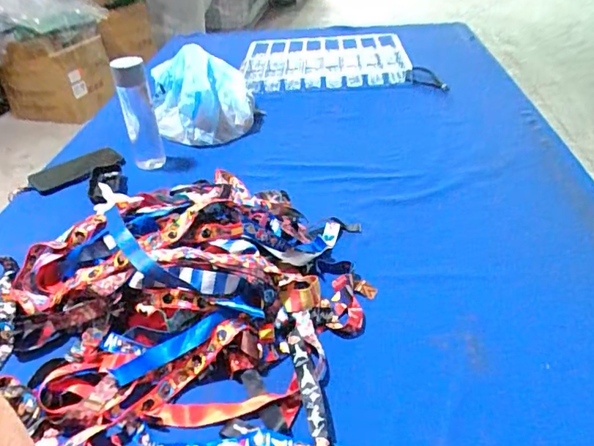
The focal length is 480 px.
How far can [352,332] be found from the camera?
22.24 inches

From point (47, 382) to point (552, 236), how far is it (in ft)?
2.20

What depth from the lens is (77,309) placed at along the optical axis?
0.54m

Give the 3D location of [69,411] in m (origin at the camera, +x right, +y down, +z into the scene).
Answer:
(-0.229, 0.189, 0.473)

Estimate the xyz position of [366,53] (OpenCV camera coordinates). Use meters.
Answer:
(0.200, -0.488, 1.379)

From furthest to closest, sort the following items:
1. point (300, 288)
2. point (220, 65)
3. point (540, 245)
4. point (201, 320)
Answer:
point (220, 65) → point (540, 245) → point (300, 288) → point (201, 320)

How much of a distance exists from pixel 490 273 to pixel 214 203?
0.37m

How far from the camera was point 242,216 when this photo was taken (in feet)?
1.96

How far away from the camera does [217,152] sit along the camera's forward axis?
982 millimetres

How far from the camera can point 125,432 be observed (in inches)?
18.52

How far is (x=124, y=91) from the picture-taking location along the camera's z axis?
0.84 meters

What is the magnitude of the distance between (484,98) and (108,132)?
2.758 feet

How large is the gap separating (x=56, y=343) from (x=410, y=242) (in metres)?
0.49

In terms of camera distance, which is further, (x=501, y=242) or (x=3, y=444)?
(x=501, y=242)

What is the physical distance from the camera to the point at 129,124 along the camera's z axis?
0.92 metres

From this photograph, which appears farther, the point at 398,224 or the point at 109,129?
the point at 109,129

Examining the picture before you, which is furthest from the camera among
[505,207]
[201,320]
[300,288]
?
[505,207]

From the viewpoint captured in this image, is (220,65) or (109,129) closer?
(109,129)

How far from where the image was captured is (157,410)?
1.572 ft

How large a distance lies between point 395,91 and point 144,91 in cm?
62.0

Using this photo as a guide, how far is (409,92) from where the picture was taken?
1184 millimetres

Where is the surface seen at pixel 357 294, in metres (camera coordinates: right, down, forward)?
(0.077, 0.091, 0.615)

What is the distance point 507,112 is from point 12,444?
1.05 metres
